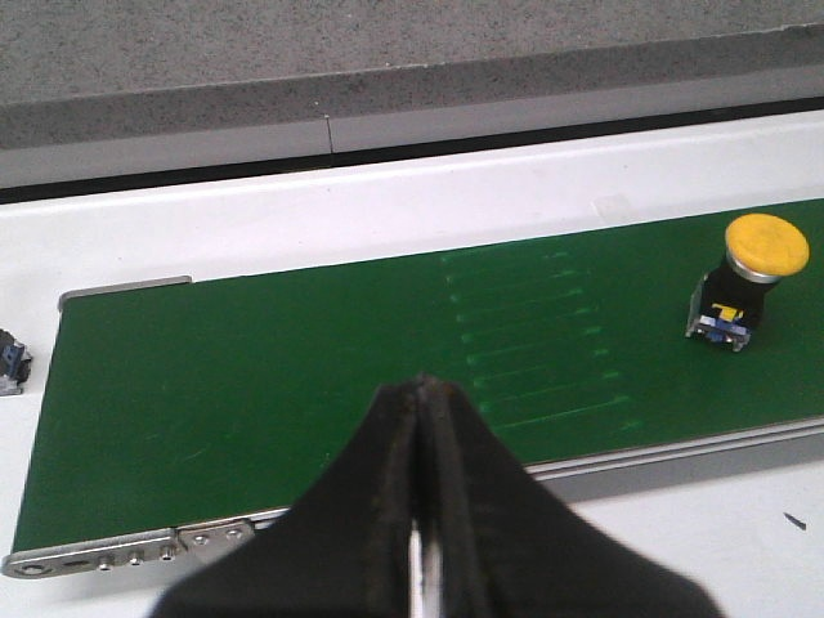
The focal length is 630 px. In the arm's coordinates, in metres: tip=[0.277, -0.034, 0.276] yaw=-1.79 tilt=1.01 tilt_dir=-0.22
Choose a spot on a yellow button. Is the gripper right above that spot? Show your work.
Yellow button: pixel (762, 241)
Going straight down, the gripper lands: below the picture
Gap right in the picture ≈ 0.185 m
Gap up in the picture ≈ 0.175 m
Picture right, in the arm's axes = (cos(yaw), sin(yaw)) = (cos(-1.79), sin(-1.79)) = (-0.217, -0.976)
Picture up, in the arm's axes = (-sin(yaw), cos(yaw)) = (0.976, -0.217)
Move = gap right × picture right + gap up × picture up = 0.185 × (-0.217, -0.976) + 0.175 × (0.976, -0.217) = (0.131, -0.219) m
New position = tip + move = (0.277, -0.034) + (0.131, -0.219) = (0.408, -0.253) m
Distance to move = √(0.131² + (-0.219)²) = 0.255 m
Lined up (within 0.02 m)? 0.255 ≥ 0.02, so no
